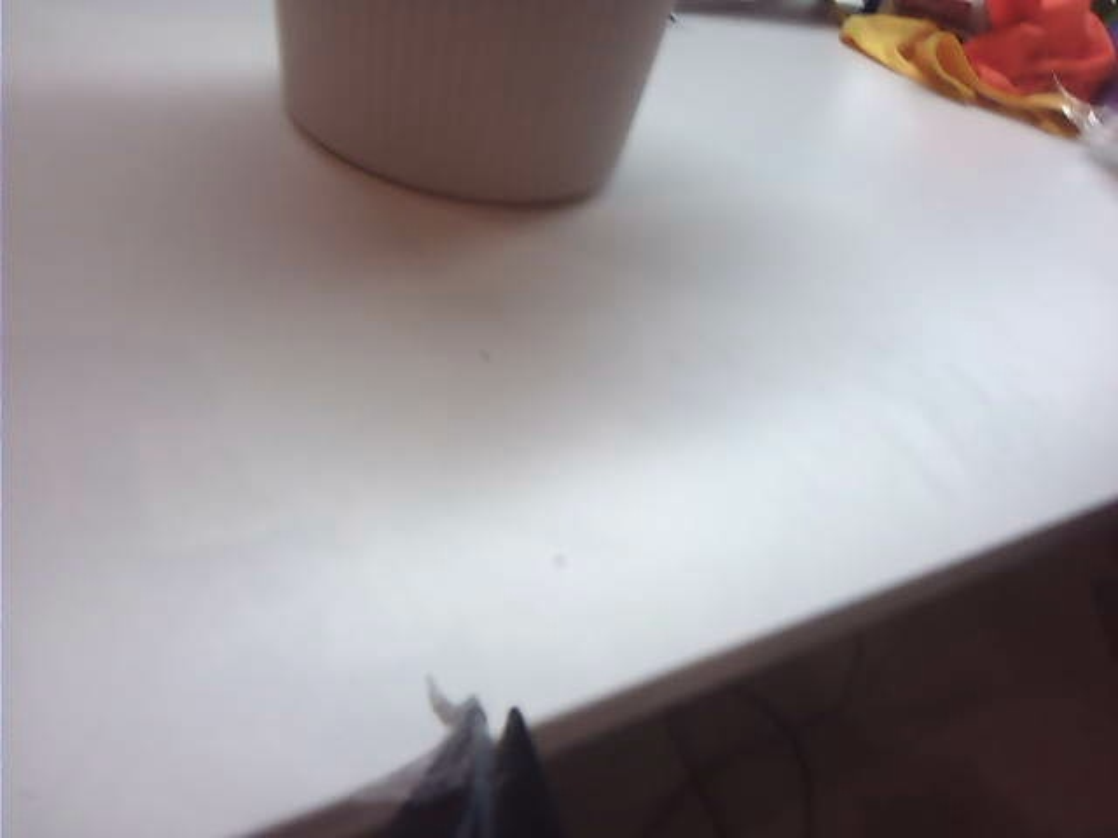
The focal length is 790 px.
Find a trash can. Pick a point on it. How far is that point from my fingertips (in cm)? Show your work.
Where the fingertips would meet: pixel (496, 738), depth ≈ 9.5 cm
Trash can: pixel (467, 96), depth ≈ 35.9 cm
Forward = object depth - fingertip depth = 35.9 - 9.5 = 26.4 cm
Right of the fingertips ≈ -3.9 cm
Down from the fingertips ≈ -18.4 cm
Straight-line distance = √(forward² + right² + down²) = √(26.4² + (-3.9)² + (-18.4)²) = 32.4 cm
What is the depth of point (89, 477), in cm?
23.3
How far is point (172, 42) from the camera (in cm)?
45.4
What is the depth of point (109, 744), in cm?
18.3
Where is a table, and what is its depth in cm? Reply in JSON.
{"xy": [523, 454], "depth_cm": 28.2}
